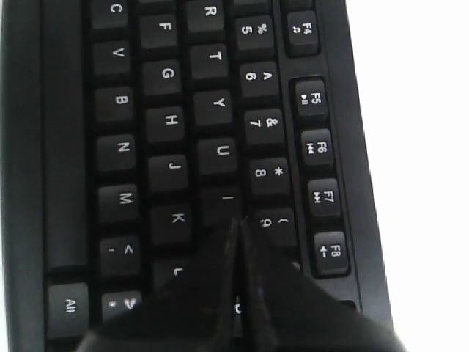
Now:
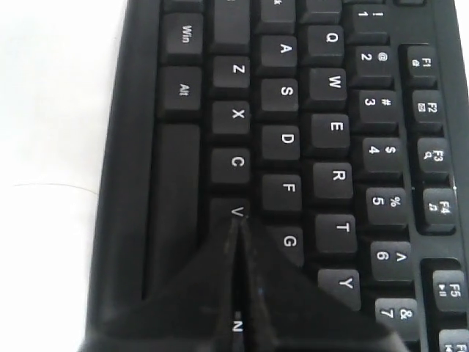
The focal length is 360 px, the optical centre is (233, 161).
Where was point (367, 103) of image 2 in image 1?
out of view
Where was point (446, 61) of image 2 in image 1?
out of view
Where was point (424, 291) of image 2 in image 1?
[290, 104]
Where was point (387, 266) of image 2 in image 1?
[255, 85]
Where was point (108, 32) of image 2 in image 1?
out of view
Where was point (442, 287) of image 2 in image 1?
[304, 96]
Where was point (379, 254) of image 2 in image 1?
[248, 76]
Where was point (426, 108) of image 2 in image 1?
out of view
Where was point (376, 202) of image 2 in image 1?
[245, 30]
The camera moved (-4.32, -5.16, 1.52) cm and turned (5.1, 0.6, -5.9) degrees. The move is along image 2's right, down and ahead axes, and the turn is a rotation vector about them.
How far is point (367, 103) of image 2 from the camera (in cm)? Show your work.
In image 1: out of view, so can't triangulate
Depth ≈ 13.8 cm
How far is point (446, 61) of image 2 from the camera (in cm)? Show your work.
In image 1: out of view, so can't triangulate
Depth ≈ 14.5 cm
